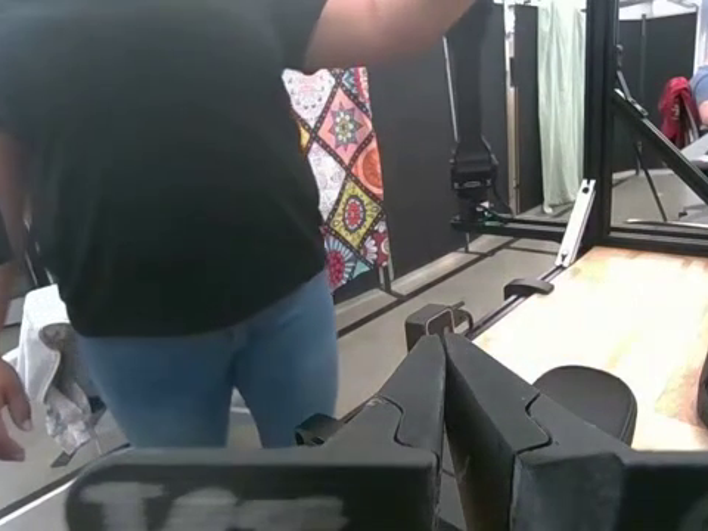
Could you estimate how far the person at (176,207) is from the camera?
52 cm or so.

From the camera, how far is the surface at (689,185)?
63 cm or so.

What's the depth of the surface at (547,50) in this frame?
The surface at (547,50) sits about 391 cm away.

